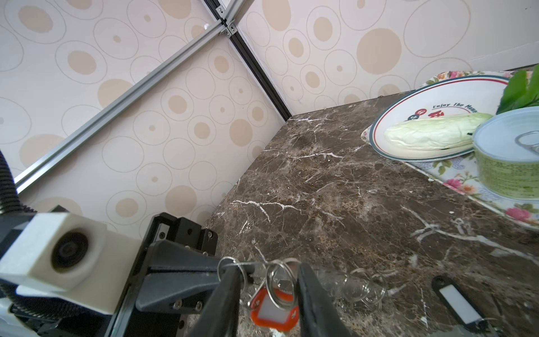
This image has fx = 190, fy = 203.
Sweeping left in the camera image, does the gripper travel toward or away from the pale cabbage? Away from
If the robot turned its wrist camera as little as possible so that the pale cabbage ended up dead centre, would it turn right or left? Right
